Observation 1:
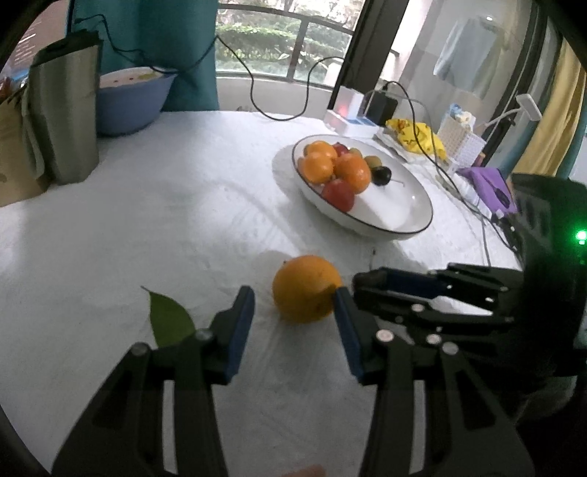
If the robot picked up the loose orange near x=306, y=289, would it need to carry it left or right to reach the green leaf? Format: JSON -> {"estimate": "left"}
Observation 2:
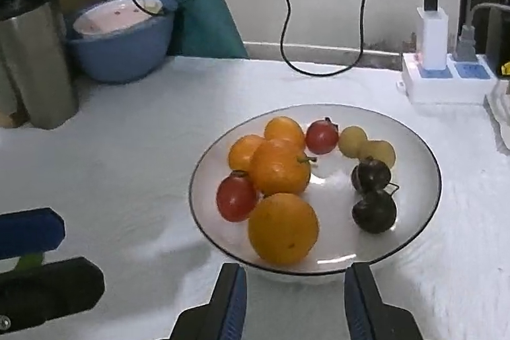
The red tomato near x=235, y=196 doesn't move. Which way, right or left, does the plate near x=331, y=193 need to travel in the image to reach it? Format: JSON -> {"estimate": "left"}
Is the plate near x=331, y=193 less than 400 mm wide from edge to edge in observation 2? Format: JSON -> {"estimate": true}
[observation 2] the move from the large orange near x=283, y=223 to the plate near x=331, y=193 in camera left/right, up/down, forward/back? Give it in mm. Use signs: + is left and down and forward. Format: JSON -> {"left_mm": -34, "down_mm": -13, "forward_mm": 67}
